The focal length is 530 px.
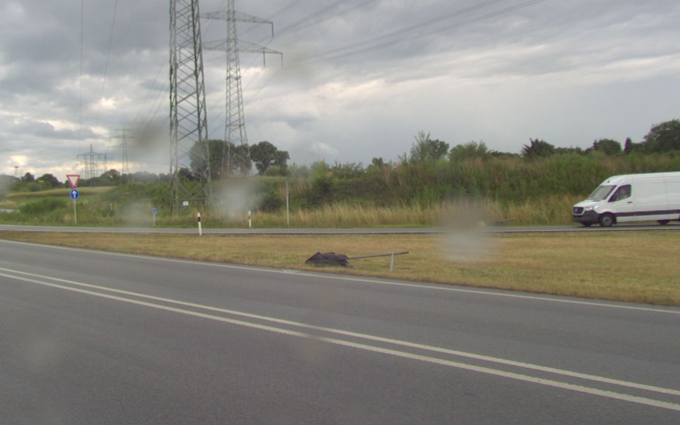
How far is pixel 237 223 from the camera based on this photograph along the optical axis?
36504mm

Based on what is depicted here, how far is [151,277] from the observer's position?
35.5 feet

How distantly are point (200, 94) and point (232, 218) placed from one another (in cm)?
1285

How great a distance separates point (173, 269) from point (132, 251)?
6.65 metres

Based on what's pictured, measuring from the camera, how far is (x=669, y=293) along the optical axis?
31.7ft

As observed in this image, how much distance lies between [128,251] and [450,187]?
1035 inches

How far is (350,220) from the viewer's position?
34.8 meters

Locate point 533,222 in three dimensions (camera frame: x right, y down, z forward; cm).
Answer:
(1156, 57, 3383)

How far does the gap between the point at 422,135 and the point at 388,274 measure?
6665cm

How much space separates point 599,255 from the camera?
48.2ft

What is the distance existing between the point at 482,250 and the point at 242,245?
888 cm

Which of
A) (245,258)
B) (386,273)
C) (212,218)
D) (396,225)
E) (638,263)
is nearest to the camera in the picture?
(386,273)

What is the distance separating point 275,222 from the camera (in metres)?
36.1

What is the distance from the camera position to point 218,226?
3625 cm

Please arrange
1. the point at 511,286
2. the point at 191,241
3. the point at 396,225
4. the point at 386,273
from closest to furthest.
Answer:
1. the point at 511,286
2. the point at 386,273
3. the point at 191,241
4. the point at 396,225

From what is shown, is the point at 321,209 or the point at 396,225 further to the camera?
the point at 321,209

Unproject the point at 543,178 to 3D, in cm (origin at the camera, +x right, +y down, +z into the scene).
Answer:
(1434, -235, 3987)

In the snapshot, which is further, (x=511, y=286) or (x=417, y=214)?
(x=417, y=214)

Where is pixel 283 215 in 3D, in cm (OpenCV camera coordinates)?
(-417, 23, 3846)

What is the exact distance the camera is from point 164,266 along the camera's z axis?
1297 cm

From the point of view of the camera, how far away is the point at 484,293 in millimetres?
9212

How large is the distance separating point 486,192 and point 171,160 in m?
25.2

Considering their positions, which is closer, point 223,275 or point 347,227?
point 223,275
